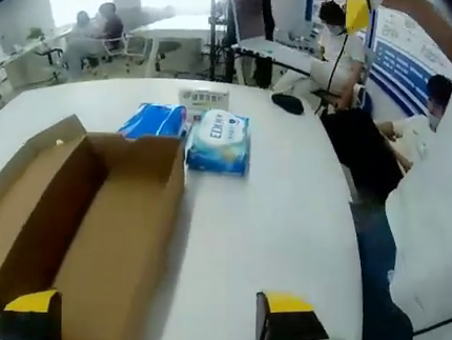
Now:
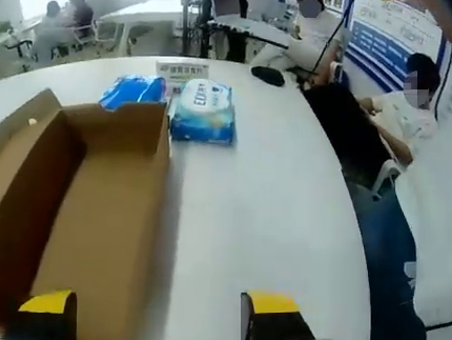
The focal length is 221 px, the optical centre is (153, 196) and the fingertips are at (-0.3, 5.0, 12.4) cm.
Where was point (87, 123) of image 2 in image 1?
[110, 151]
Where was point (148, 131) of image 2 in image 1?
[163, 163]
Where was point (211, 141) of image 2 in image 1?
[225, 173]
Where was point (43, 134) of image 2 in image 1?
[69, 158]
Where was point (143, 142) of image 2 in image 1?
[158, 172]
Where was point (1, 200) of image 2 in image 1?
[28, 216]
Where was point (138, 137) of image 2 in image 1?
[154, 167]
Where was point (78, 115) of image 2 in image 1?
[101, 142]
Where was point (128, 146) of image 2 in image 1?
[145, 174]
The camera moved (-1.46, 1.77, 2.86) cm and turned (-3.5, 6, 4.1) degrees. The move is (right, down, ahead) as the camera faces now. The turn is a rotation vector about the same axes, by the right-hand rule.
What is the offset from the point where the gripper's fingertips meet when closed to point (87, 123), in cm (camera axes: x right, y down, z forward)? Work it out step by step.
Same point in image 1: (110, 151)
Lens distortion: too large to triangulate
Depth ≈ 29.5 cm
Right of the camera ≈ -9.4 cm
Down from the camera ≈ -10.4 cm
Offset = (right, down, depth) - fingertips = (-9.4, -10.4, 29.5) - (-0.3, 5.0, 12.4) = (-9.1, -15.4, 17.1) cm
Between the fingers? no
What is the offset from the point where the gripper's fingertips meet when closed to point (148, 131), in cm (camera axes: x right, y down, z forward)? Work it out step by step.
Same point in image 1: (163, 163)
Lens distortion: too large to triangulate
Depth ≈ 29.4 cm
Right of the camera ≈ -0.7 cm
Down from the camera ≈ -9.0 cm
Offset = (right, down, depth) - fingertips = (-0.7, -9.0, 29.4) - (-0.3, 5.0, 12.4) = (-0.4, -14.0, 17.0) cm
Between the fingers? no
